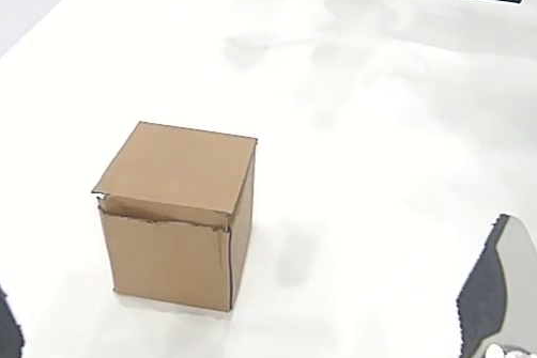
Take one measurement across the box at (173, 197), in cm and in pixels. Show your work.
Real size ≈ 11.0 cm
Edge pixels: (159, 299), (184, 128)
Apparent size = √((184 − 159)² + (299 − 128)²) = 173 px
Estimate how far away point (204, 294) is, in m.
0.319
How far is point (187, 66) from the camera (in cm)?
53.6
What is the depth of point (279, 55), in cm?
55.4
